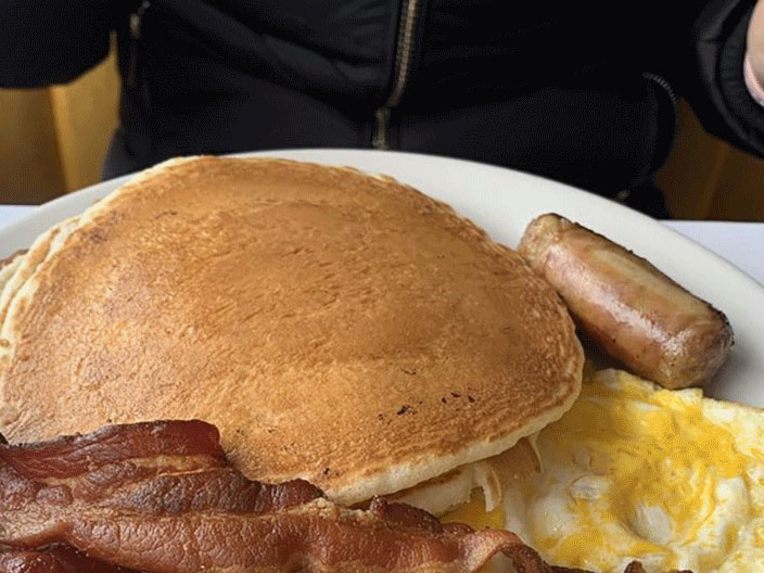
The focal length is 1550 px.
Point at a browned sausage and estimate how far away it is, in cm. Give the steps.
Location: (629, 304)
Edge pixels: (525, 229), (715, 369)
Span in pixels = √((715 − 525)² + (369 − 229)²) = 236 px
True span ≈ 6.7 cm
Distance = focal length × true span ÷ span in pixels = 1550 × 6.7 ÷ 236 = 44.0 cm
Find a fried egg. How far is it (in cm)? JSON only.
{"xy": [603, 525], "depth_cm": 40.2}
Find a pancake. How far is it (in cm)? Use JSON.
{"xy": [279, 323], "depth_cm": 40.2}
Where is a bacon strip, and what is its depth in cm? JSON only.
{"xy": [225, 516], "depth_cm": 36.0}
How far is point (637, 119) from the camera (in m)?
0.587
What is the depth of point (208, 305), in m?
0.405
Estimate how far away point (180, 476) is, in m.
0.363
